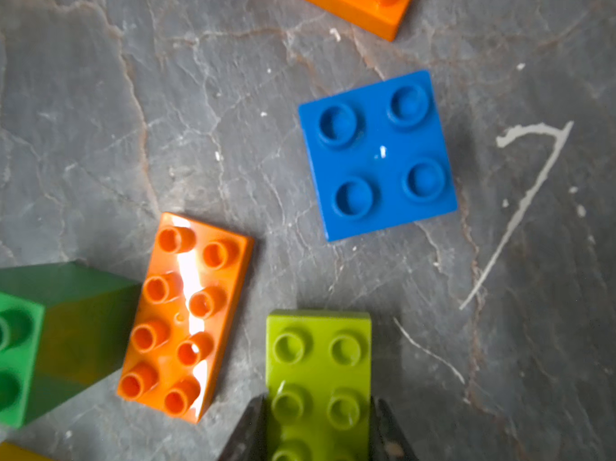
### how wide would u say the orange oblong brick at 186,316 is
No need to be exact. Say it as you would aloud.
Thirty-three millimetres

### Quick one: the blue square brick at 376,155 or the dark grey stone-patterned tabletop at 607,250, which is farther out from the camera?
The dark grey stone-patterned tabletop

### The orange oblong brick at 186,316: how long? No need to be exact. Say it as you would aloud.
Sixty-three millimetres

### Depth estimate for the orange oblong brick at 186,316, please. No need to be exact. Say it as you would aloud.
One hundred five millimetres

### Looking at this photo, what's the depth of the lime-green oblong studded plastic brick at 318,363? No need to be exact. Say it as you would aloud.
Eighty-six millimetres

